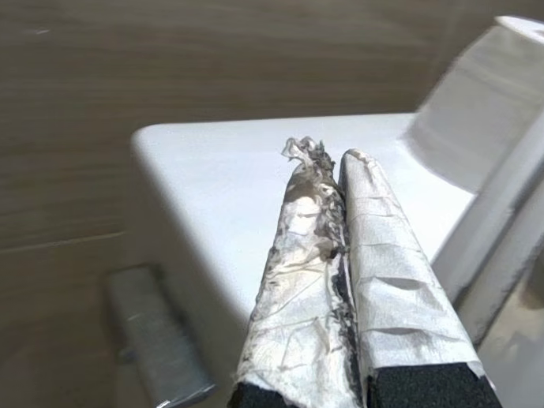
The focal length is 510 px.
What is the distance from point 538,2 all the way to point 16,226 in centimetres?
58.0

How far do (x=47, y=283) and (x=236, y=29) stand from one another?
278mm

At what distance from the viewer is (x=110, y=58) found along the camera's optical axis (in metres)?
0.37

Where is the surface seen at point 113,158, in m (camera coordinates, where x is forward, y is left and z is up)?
(0.421, 0.129, 0.038)

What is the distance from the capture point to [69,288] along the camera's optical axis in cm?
48.2

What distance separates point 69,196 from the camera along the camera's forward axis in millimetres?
423

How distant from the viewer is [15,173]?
38.8cm

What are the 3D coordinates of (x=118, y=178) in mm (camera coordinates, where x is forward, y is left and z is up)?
(434, 128, 21)

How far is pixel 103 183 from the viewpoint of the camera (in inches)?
16.94

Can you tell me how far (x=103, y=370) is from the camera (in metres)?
0.57

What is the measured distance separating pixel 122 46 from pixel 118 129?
67mm

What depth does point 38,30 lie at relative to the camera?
1.104ft

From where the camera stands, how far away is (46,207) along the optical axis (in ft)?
1.38

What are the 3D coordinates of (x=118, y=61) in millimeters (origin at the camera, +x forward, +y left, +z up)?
(374, 111, 104)

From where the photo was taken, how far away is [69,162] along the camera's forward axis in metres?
0.41
